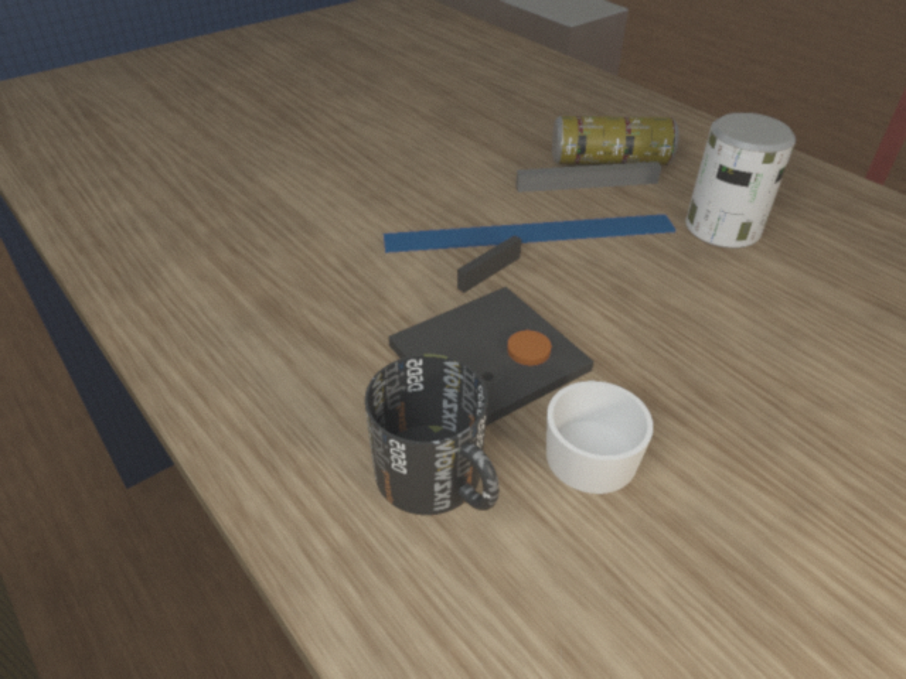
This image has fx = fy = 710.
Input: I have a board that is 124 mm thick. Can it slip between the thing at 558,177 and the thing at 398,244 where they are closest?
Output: no
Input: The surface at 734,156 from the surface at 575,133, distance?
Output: 197 mm
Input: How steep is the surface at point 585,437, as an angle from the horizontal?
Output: 0°
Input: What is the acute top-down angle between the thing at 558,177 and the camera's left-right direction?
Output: 8°
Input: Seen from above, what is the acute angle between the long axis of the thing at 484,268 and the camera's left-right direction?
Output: 45°
